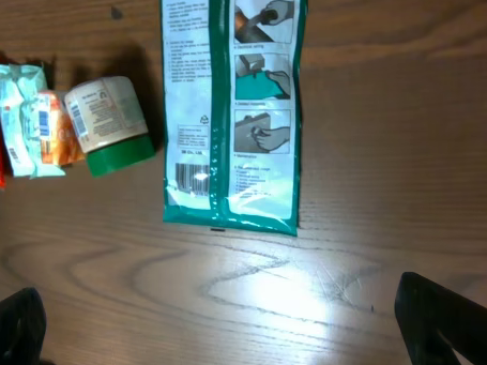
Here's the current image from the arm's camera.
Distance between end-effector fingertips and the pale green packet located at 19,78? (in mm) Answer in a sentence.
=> The distance from the fingertips to the pale green packet located at 19,78 is 387mm.
